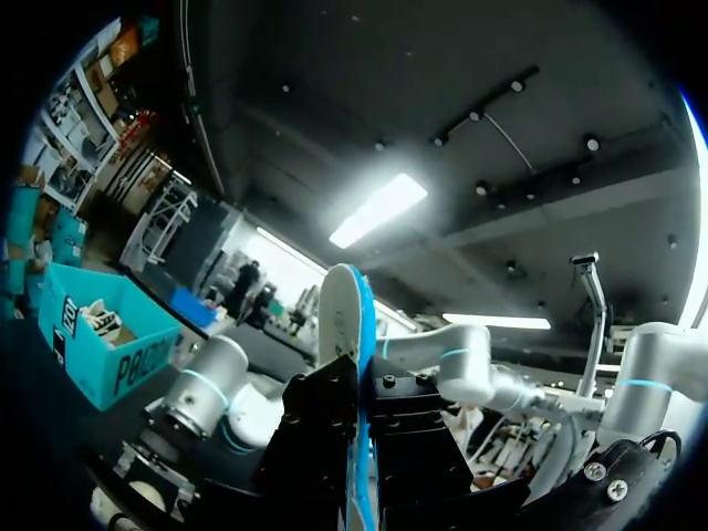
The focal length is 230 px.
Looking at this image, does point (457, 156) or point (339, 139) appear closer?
point (457, 156)

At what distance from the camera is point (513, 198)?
1774mm

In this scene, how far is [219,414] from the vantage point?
0.279 metres

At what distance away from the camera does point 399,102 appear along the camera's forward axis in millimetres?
1537

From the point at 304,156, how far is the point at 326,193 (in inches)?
24.75

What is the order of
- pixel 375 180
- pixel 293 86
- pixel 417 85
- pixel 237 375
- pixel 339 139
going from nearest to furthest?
pixel 237 375 → pixel 417 85 → pixel 293 86 → pixel 339 139 → pixel 375 180

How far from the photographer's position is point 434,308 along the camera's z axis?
15.122 ft

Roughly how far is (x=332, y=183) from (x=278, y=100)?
50.78 inches

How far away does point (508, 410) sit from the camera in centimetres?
47.8

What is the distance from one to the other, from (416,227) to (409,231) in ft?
0.496

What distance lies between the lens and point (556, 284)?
7.474ft

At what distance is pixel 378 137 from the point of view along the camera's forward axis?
6.481 feet

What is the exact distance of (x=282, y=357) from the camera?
6.252 ft

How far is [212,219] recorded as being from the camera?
1566 millimetres

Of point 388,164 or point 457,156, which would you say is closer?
point 457,156

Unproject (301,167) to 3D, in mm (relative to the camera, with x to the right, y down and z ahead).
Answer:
(-773, -1372, 2798)

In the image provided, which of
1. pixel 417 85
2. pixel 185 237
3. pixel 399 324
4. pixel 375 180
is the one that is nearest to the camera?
pixel 417 85

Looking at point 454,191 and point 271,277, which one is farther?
point 271,277

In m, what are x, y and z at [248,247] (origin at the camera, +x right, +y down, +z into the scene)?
(-2.330, -0.512, 4.468)

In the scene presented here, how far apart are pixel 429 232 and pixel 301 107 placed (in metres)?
2.128

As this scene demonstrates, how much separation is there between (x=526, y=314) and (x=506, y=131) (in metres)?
3.115

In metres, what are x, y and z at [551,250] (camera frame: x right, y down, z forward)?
(2.118, -0.235, 1.943)

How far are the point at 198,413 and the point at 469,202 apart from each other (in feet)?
8.241
